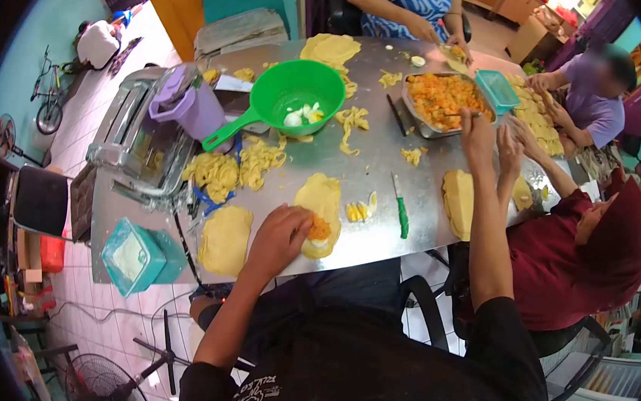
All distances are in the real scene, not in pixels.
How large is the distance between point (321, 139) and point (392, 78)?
29.3 centimetres

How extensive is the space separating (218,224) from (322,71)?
407 mm

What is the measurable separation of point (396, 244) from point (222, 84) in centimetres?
60.8

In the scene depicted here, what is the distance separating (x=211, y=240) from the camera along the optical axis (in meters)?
0.460

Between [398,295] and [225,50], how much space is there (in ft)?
3.467

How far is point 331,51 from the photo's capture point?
59.0cm

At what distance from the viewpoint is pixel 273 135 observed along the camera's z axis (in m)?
0.533

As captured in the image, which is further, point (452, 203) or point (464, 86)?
point (464, 86)

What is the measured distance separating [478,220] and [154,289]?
1.501 meters

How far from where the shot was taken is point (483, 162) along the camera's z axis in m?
0.343

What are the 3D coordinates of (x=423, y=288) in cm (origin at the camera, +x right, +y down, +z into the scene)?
(24.0, 20.6, 48.7)

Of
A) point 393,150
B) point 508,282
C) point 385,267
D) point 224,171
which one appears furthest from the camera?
point 385,267

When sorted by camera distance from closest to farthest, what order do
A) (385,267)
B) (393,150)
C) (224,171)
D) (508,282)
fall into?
(508,282), (224,171), (393,150), (385,267)

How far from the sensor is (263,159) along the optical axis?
1.632 ft

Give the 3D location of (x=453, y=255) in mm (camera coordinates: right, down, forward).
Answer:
(430, 176, 659)

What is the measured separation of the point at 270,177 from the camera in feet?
1.662

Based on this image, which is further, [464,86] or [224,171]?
[464,86]

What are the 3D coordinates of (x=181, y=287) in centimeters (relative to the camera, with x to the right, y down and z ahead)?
(-78.4, 47.8, 108.4)

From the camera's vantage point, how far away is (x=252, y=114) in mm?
436

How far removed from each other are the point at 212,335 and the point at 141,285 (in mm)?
227

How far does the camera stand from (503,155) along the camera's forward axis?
0.434m

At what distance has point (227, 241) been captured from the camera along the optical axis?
1.515ft

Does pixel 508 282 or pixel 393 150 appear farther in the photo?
pixel 393 150
